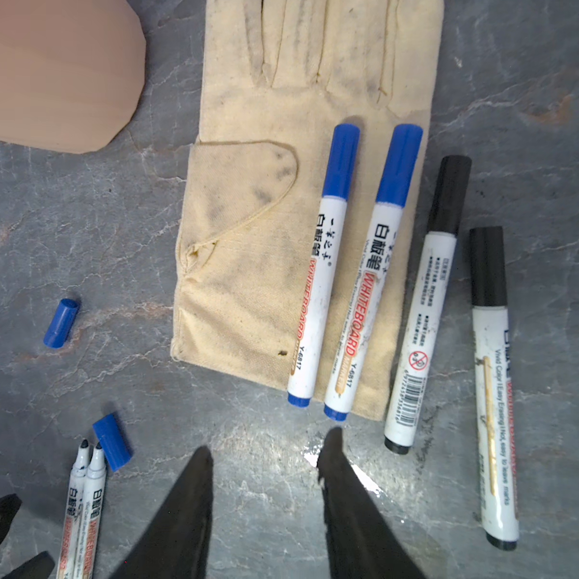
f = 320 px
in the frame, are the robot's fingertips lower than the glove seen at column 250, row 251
Yes.
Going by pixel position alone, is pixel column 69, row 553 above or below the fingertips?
Pixel column 69, row 553 appears below the fingertips in the image.
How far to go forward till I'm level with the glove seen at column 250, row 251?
Looks like 11.8 centimeters.
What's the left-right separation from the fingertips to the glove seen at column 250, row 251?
Looks like 0.8 centimeters to the left.
